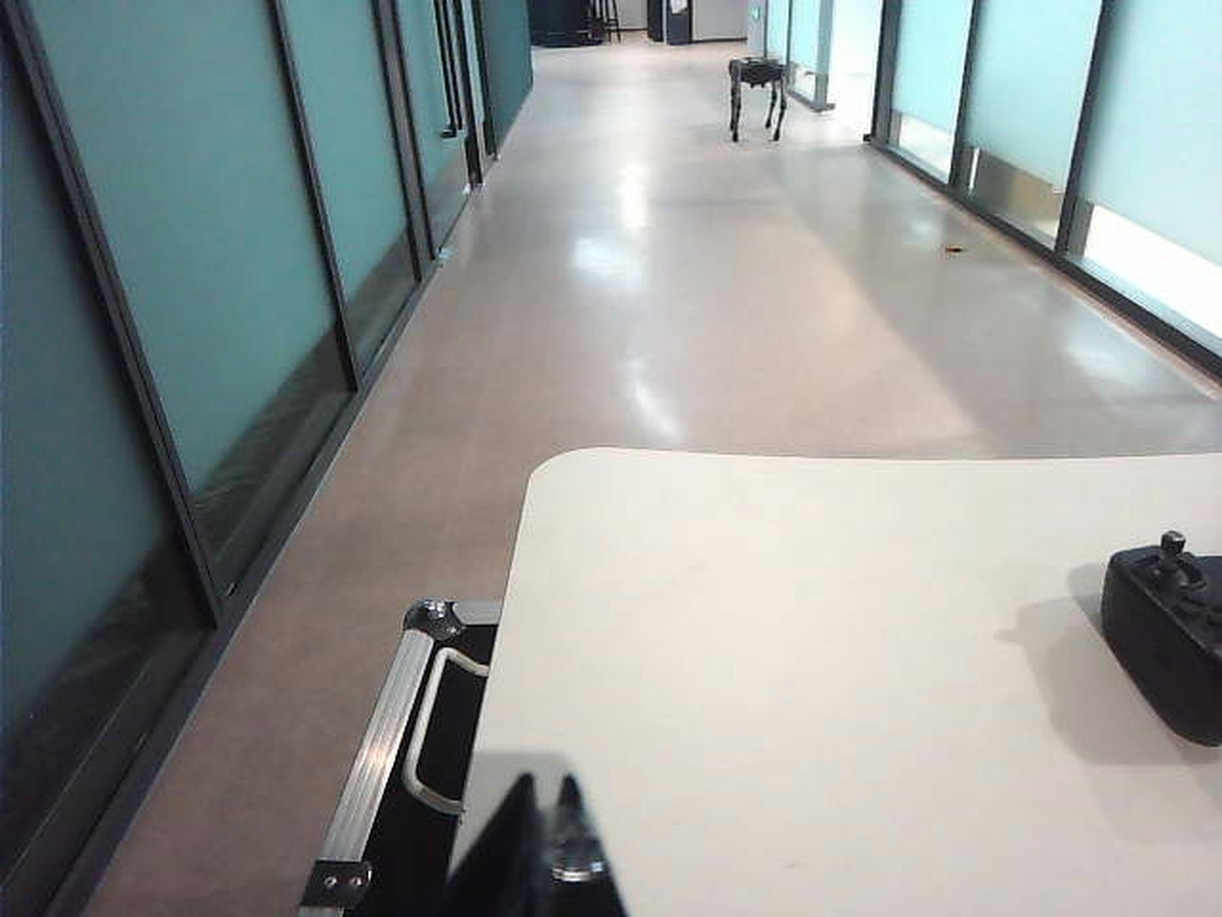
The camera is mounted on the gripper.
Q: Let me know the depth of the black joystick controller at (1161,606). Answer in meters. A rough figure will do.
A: 0.39
